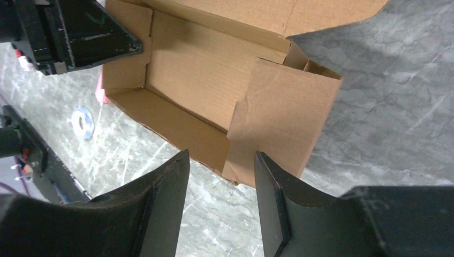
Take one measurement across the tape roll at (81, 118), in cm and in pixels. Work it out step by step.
Physical size ≈ 5.1 cm
Opposite edges: (79, 107), (86, 139)
Size in the image = √((86 − 79)² + (139 − 107)²) = 33 px
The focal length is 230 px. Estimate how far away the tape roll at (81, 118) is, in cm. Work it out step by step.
Depth = focal length × physical size / size in the image = 230 × 5.1 / 33 = 35.5 cm
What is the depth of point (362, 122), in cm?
16.6
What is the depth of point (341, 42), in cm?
16.5
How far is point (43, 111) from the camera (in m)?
0.445
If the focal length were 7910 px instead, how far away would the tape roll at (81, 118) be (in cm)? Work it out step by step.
Depth = focal length × physical size / size in the image = 7910 × 5.1 / 33 = 1222.5 cm
